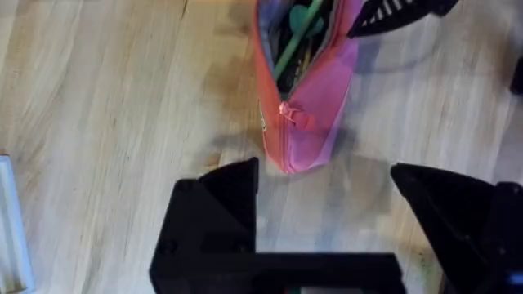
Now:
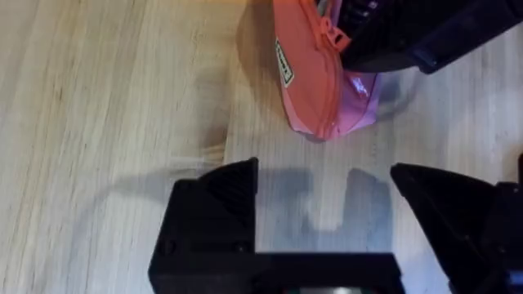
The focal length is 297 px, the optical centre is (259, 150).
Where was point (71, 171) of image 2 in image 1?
[119, 174]
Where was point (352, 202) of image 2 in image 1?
[306, 218]
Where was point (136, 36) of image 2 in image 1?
[164, 82]
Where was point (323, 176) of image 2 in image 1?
[286, 196]
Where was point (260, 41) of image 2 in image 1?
[251, 88]
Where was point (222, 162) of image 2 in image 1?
hidden
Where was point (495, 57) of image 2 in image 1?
[456, 110]
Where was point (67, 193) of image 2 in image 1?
[116, 188]
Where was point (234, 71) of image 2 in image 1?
[230, 112]
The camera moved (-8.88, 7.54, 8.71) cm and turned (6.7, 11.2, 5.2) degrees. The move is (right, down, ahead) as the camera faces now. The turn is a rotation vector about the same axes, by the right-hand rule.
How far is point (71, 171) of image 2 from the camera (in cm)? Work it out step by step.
Same point in image 1: (119, 174)
Lens distortion: small
Corrected for the turn = (119, 174) rotated by (-6.7, -11.2, -5.2) degrees = (41, 232)
Disparity in y = 232 - 171 = 61 px
Pixels from centre = 232 - 150 = 82 px
Depth = (focal length * move down - pixels from centre * move ahead) / disparity = (297 * 7.54 - 82 * 8.71) / 61 = (2239.38 - 714.22) / 61 = 1525.16 / 61 = 25.0 cm
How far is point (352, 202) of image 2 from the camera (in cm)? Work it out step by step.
Same point in image 1: (306, 218)
Lens distortion: small
Corrected for the turn = (306, 218) rotated by (-6.7, -11.2, -5.2) degrees = (256, 253)
Disparity in x = 256 - 352 = -96 px
Pixels from centre = 256 - 259 = -3 px
Depth = (focal length * move right - pixels from centre * move ahead) / disparity = (297 * (-8.88) - (-3) * 8.71) / (-96) = (-2637.36 - (-26.13)) / (-96) = -2611.23 / (-96) = 27.2 cm
